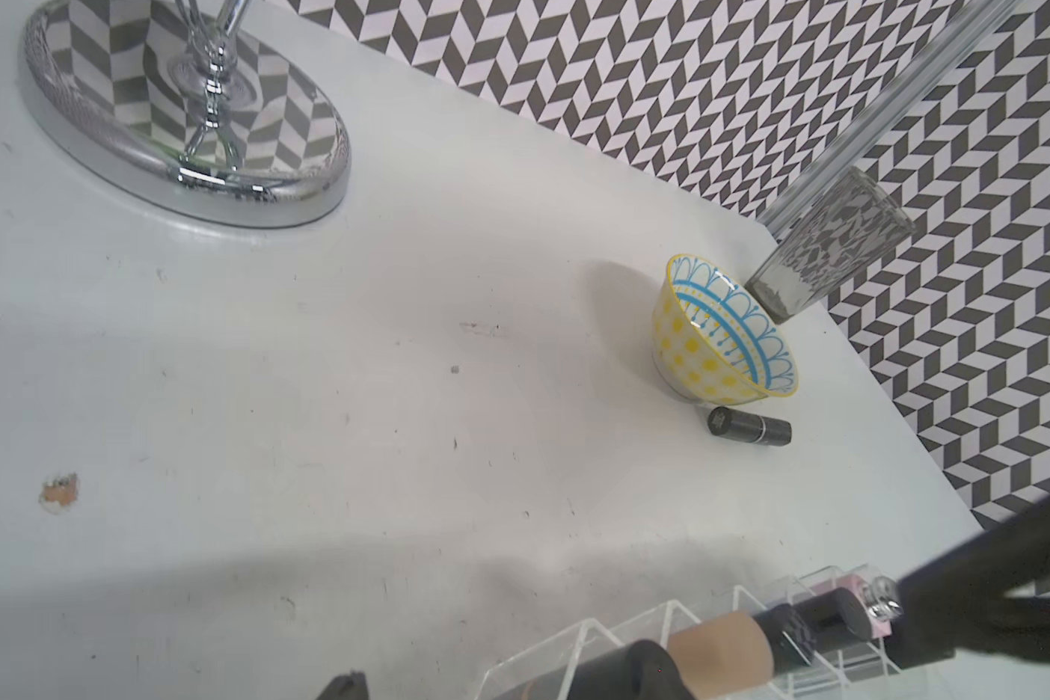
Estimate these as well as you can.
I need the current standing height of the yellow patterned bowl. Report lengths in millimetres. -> 55 mm
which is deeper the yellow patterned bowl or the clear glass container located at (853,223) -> The clear glass container
